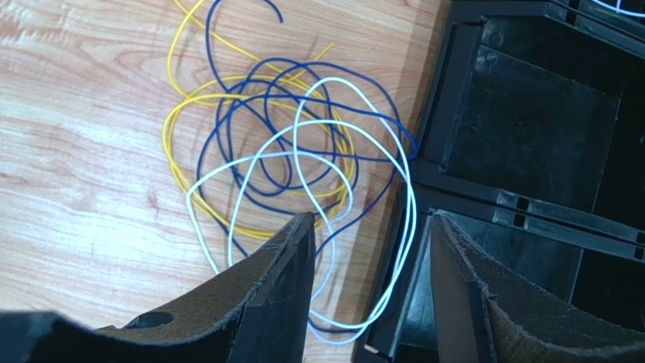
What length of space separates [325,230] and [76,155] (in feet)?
0.503

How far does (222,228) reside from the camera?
0.316 meters

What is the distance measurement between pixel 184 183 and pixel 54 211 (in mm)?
71

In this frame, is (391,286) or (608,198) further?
(608,198)

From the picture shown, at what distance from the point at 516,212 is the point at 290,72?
0.533ft

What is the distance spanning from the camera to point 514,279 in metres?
0.093

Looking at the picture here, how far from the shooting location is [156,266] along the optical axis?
30.9 centimetres

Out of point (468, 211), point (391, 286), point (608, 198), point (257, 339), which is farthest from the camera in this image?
point (608, 198)

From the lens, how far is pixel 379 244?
0.340 meters

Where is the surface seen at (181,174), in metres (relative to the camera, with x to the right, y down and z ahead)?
(-0.083, -0.005, 0.307)

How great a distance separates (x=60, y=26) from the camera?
0.288 metres

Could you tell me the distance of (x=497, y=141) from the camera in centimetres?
34.8

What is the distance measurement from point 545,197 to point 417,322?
13.4 centimetres

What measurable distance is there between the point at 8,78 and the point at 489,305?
294mm

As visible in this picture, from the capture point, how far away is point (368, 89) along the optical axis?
1.082 feet

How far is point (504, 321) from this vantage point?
0.232 feet

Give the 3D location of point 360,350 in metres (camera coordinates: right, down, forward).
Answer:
(0.024, 0.104, 0.310)

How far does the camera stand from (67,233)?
298mm

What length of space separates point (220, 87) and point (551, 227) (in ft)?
0.700

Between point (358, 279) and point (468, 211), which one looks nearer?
point (468, 211)

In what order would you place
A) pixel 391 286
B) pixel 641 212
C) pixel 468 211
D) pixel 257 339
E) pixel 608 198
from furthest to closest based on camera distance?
1. pixel 608 198
2. pixel 641 212
3. pixel 391 286
4. pixel 468 211
5. pixel 257 339

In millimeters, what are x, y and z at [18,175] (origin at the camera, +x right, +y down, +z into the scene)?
(-165, -4, 290)

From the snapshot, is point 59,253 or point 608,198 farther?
point 608,198
